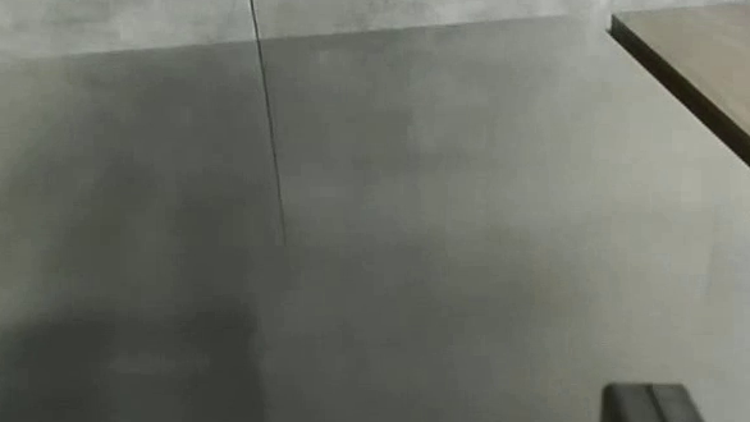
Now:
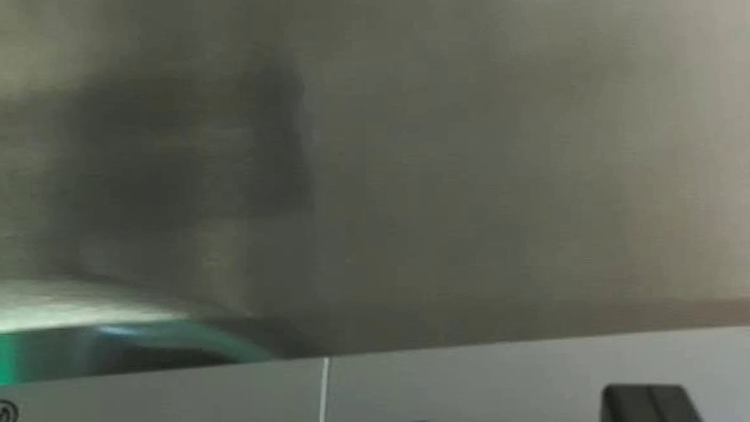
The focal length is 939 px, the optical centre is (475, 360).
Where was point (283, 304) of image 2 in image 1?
out of view
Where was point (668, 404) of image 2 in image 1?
on the gripper
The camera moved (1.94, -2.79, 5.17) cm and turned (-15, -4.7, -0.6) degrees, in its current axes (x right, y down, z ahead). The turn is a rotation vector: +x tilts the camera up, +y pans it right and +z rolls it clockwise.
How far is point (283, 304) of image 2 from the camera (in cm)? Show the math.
Same point in image 1: out of view, so can't triangulate
Estimated depth ≈ 24.0 cm
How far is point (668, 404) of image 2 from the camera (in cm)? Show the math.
Same point in image 1: it moves with the camera, so can't triangulate
Estimated depth ≈ 15.7 cm
